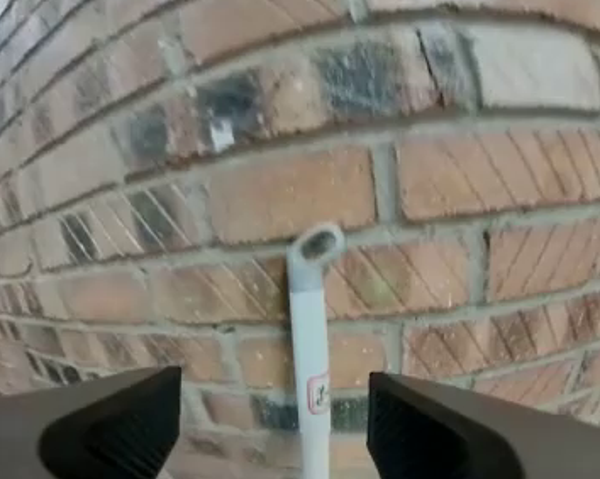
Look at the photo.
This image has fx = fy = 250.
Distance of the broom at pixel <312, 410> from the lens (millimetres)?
Close to 154 millimetres.
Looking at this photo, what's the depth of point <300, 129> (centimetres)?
Approximately 15 centimetres.
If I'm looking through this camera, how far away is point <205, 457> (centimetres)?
Close to 23 centimetres.
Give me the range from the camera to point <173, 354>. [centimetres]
Depth: 20 centimetres.
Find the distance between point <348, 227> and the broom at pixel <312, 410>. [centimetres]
About 12 centimetres.
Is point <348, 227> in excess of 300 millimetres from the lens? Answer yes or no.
no
